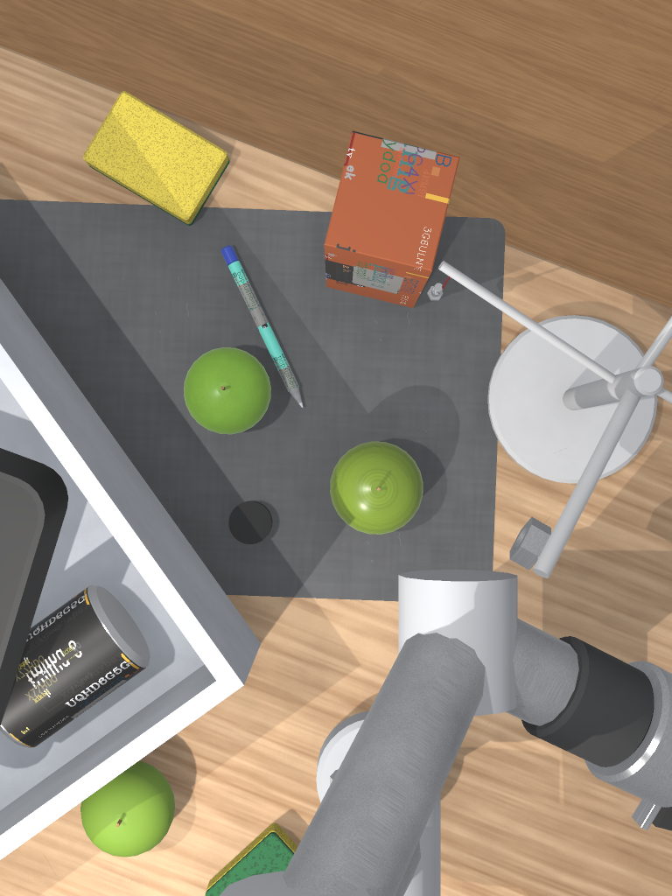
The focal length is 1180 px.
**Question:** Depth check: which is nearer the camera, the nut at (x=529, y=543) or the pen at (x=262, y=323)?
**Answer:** nut

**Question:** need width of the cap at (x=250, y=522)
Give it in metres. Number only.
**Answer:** 0.033

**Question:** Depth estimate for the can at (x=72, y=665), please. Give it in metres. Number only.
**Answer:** 0.845

